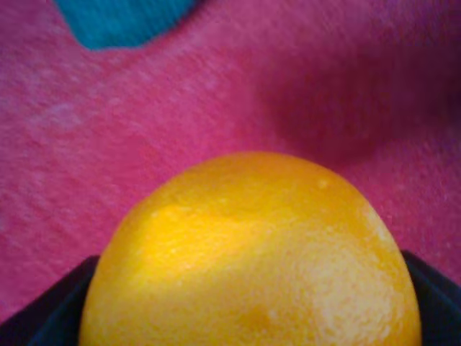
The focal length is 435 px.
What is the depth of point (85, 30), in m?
0.18
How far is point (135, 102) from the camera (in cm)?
21.4
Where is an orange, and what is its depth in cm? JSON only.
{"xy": [252, 252], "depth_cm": 7.7}
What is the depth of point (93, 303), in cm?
8.7
